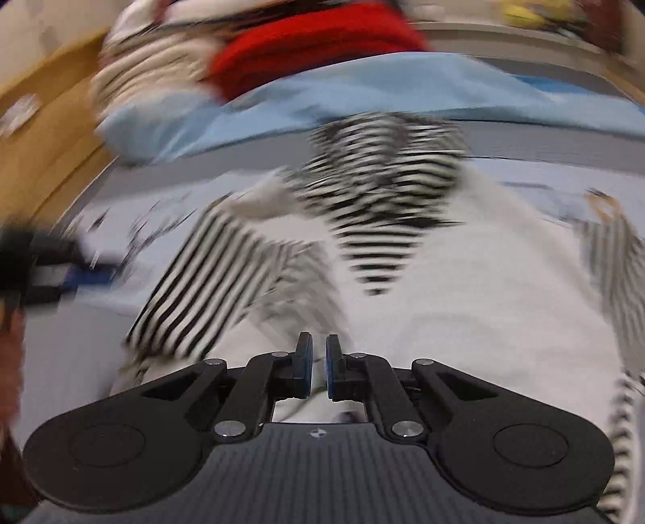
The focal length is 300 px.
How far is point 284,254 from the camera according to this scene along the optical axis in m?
0.360

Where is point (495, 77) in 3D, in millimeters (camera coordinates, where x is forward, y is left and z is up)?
(444, -356, 393)

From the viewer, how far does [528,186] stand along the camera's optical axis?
0.330m

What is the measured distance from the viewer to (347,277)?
1.050 ft

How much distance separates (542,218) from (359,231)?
0.736ft

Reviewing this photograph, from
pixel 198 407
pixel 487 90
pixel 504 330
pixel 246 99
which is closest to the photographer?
pixel 198 407

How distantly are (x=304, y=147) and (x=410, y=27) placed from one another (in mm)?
432

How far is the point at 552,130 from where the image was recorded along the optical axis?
1.279 feet

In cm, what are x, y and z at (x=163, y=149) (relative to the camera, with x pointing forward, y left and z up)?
(76.5, 46.7, 36.5)

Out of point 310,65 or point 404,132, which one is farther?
point 310,65

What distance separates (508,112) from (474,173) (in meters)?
0.287

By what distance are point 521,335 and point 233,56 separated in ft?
2.593

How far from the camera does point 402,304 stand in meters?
0.287

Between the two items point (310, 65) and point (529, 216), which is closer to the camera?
point (529, 216)

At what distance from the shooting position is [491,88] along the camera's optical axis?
0.444 meters

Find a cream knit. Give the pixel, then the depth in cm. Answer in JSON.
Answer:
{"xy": [149, 85], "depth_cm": 70.4}

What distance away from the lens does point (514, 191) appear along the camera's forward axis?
33.3 centimetres

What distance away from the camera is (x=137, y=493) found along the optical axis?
0.110ft
